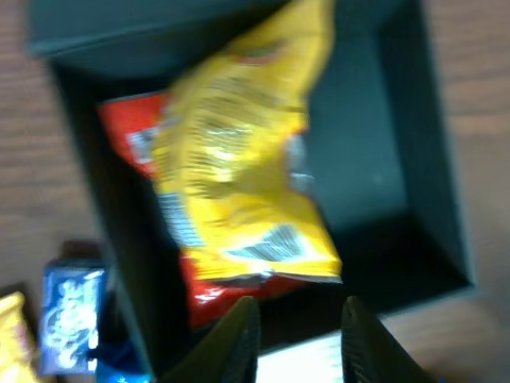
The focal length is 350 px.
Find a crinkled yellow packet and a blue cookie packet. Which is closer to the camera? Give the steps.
Crinkled yellow packet: pixel (237, 205), depth ≈ 15.3 cm
Blue cookie packet: pixel (74, 282), depth ≈ 22.9 cm
Depths: 15.3 < 22.9
Answer: crinkled yellow packet
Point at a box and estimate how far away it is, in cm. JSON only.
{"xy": [119, 46], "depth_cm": 17.1}
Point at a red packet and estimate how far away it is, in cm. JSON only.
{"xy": [129, 113], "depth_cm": 20.2}
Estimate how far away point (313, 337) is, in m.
0.194
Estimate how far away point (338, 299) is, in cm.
23.0
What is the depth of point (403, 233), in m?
0.279
